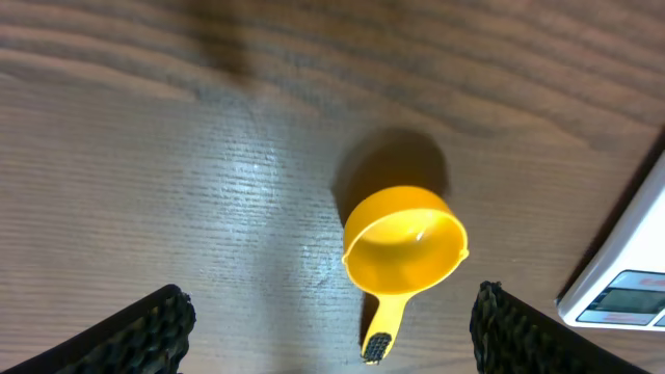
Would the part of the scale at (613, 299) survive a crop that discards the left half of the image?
Yes.
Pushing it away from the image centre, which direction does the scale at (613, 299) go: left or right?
Right.
